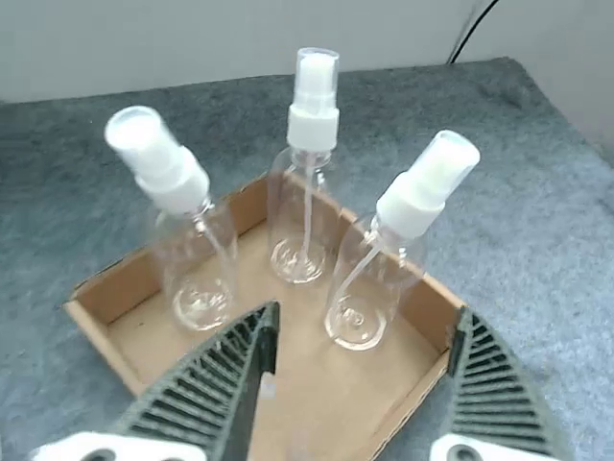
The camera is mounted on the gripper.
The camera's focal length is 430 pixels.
* **range the spot at <579, 43> to the cardboard box at <126, 289> (cm):** 51.0
* **proximity winner the spot at <145, 27> vs the cardboard box at <126, 289>:** cardboard box at <126, 289>
* **the spot at <333, 166> distance from the spot at <508, 313> (cm):** 16.0
* **the spot at <579, 43> range from camera (cm):** 46.9
* **estimated depth of the spot at <508, 313> (cm):** 28.4
* **Euclidean the spot at <154, 182>–the spot at <541, 201> (cm):** 30.8
